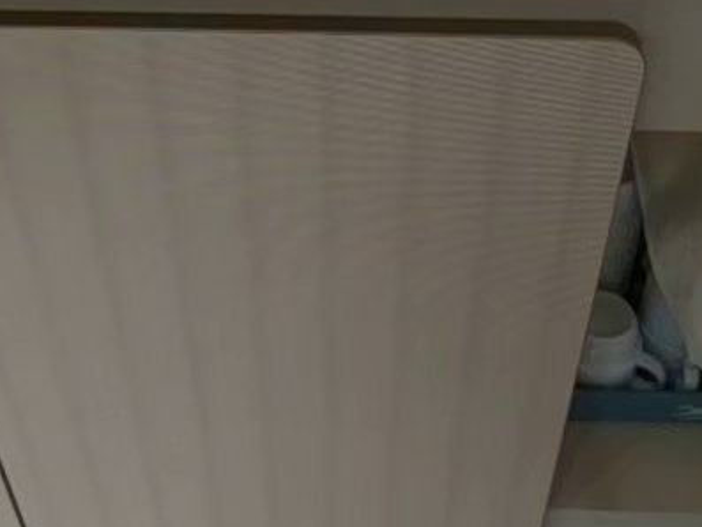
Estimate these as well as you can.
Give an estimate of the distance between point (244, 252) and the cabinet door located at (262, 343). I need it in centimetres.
8.6 centimetres

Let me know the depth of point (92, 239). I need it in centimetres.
68.2 centimetres

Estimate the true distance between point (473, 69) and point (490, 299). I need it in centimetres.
17.7 centimetres

